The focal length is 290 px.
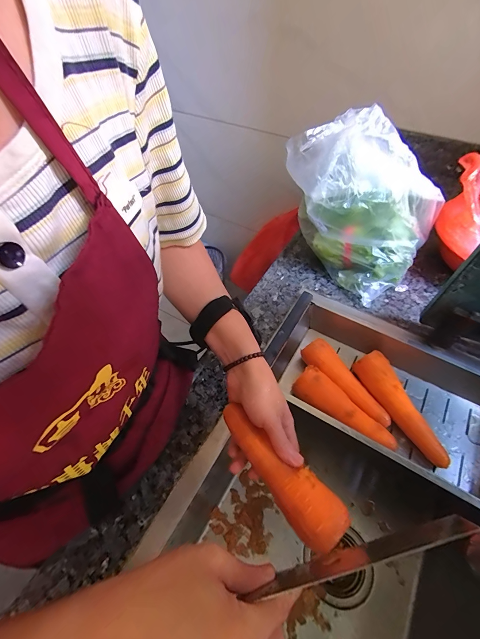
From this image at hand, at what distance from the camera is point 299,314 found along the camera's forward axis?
19.67 inches

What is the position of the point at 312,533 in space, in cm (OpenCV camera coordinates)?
(6.8, 20.3, 27.8)

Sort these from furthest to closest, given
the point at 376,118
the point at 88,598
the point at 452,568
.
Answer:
1. the point at 452,568
2. the point at 376,118
3. the point at 88,598

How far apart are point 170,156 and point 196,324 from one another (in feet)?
0.582

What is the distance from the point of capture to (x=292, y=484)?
0.290 m

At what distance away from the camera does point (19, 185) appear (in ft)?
0.455

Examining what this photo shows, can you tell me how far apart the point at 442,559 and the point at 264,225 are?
105.5 centimetres

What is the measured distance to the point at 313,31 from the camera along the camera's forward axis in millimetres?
869

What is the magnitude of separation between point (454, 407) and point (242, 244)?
0.930m

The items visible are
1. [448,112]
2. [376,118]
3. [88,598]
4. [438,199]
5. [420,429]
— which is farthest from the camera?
[448,112]

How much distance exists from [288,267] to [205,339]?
303mm

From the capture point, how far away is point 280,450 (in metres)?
0.303

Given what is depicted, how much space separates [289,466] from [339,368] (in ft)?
0.733

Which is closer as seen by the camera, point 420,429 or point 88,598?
point 88,598

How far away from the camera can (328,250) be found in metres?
0.541

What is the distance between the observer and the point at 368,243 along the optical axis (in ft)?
1.602

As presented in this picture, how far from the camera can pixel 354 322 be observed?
506mm

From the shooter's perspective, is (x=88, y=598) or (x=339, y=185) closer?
(x=88, y=598)

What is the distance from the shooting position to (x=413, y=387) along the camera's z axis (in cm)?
48.6

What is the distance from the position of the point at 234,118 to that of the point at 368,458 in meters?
1.133

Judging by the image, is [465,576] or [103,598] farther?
[465,576]

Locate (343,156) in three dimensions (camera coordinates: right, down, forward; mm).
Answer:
(142, -224, 402)

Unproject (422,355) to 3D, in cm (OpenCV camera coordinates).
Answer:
(29.5, 5.7, 47.2)
